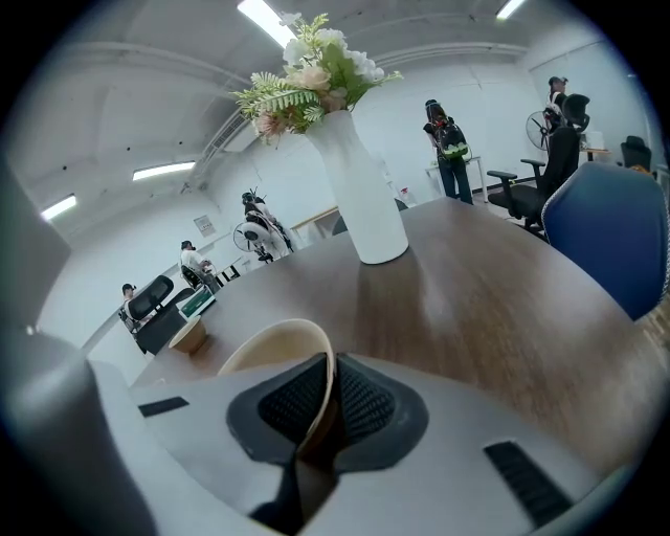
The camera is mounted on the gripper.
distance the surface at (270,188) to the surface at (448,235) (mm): 3719
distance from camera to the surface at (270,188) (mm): 3078
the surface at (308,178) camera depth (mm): 2837
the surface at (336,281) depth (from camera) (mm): 269
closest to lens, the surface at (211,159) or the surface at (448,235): surface at (448,235)
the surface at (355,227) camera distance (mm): 237
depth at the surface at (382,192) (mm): 206
